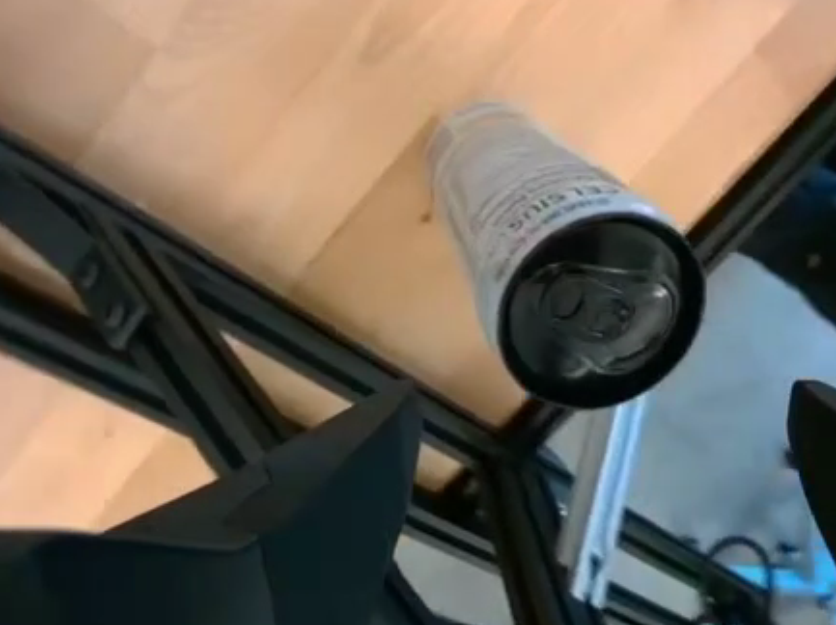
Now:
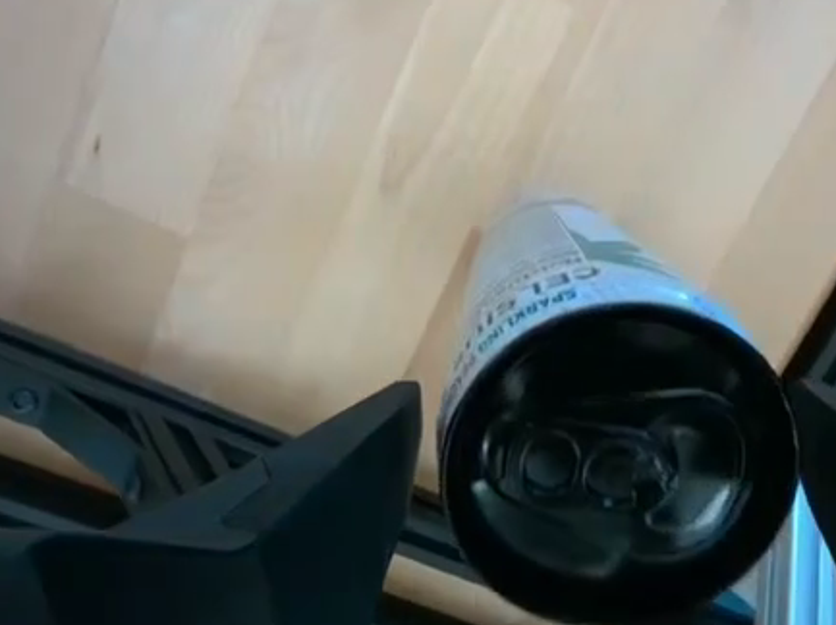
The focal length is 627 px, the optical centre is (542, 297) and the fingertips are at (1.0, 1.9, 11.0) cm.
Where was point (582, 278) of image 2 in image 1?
[610, 192]
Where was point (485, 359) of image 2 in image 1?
[551, 229]
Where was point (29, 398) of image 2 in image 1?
out of view
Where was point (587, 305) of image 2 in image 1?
[621, 211]
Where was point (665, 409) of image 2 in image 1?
[635, 282]
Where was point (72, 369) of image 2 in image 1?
[9, 148]
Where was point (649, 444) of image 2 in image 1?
[623, 301]
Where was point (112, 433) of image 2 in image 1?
[63, 219]
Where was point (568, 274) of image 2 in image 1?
[599, 188]
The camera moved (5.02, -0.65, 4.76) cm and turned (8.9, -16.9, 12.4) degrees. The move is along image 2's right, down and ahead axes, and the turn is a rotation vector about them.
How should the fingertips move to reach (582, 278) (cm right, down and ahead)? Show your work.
Match in image 1: (610, 192)
Lens distortion: small
With the camera's turn undone = (610, 192) rotated by (-8.9, 16.9, -12.4) degrees = (790, 253)
Disparity in x = 790 - 582 = 208 px
Pixels from centre = 790 - 542 = 248 px
Depth = (focal length × move right - pixels from centre × move ahead) / disparity = (627 × 5.02 - 248 × 4.76) / 208 = (3147.54 - 1180.48) / 208 = 1967.06 / 208 = 9.5 cm
Right of the camera = (x - centre x) × depth / focal length = (582 - 542) × 9.5 / 627 = 0.6 cm
Down from the camera = (y - centre y) × depth / focal length = (278 - 297) × 9.5 / 627 = -0.3 cm
From the fingertips = (right, down, depth) - fingertips = (0.6, -0.3, 9.5) - (1.0, 1.9, 11.0) = (-0.4, -2.2, -1.5) cm
Would the fingertips close on that exact spot? no
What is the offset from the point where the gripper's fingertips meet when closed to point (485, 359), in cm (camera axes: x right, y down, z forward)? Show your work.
Match in image 1: (551, 229)
Lens distortion: small
With the camera's turn undone = (551, 229) rotated by (-8.9, 16.9, -12.4) degrees = (736, 305)
Disparity in x = 736 - 485 = 251 px
Pixels from centre = 736 - 542 = 194 px
Depth = (focal length × move right - pixels from centre × move ahead) / disparity = (627 × 5.02 - 194 × 4.76) / 251 = (3147.54 - 923.44) / 251 = 2224.1 / 251 = 8.9 cm
Right of the camera = (x - centre x) × depth / focal length = (485 - 542) × 8.9 / 627 = -0.8 cm
Down from the camera = (y - centre y) × depth / focal length = (359 - 297) × 8.9 / 627 = 0.9 cm
From the fingertips = (right, down, depth) - fingertips = (-0.8, 0.9, 8.9) - (1.0, 1.9, 11.0) = (-1.8, -1.0, -2.1) cm
Would the fingertips close on that exact spot? maybe
